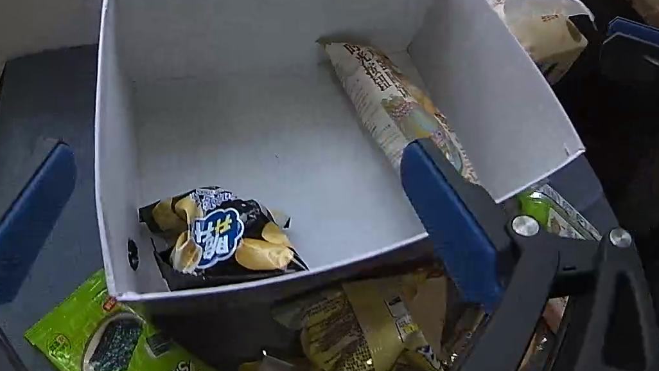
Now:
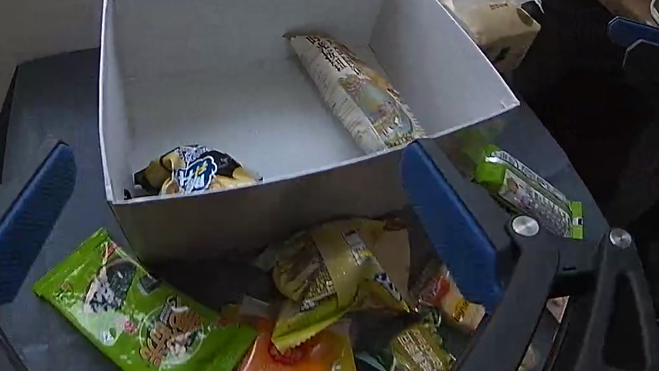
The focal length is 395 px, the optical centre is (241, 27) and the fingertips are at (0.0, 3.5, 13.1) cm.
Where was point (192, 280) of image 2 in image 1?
[206, 338]
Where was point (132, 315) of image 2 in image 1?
out of view
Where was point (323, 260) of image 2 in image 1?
[362, 332]
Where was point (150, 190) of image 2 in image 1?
[159, 238]
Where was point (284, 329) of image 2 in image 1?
out of view
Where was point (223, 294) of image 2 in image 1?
[240, 351]
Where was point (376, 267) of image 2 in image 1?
[419, 339]
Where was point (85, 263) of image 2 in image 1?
[83, 313]
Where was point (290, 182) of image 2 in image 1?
[341, 269]
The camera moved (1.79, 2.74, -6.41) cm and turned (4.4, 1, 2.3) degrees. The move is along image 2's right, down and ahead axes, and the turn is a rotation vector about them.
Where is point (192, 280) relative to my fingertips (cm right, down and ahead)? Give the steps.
Match in image 1: (206, 338)
Lens distortion: too large to triangulate
Depth by eye ~ 24.5 cm
Right of the camera ~ -3.6 cm
Down from the camera ~ 18.5 cm
Offset = (right, down, depth) - fingertips = (-3.6, 18.5, 24.5) - (0.0, 3.5, 13.1) = (-3.6, 15.0, 11.4) cm
Between the fingers? no
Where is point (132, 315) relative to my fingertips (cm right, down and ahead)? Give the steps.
Match in image 1: out of view, so can't triangulate
Depth by eye ~ 20.2 cm
Right of the camera ~ -7.2 cm
Down from the camera ~ 18.9 cm
Offset = (right, down, depth) - fingertips = (-7.2, 18.9, 20.2) - (0.0, 3.5, 13.1) = (-7.2, 15.4, 7.1) cm
Between the fingers? no
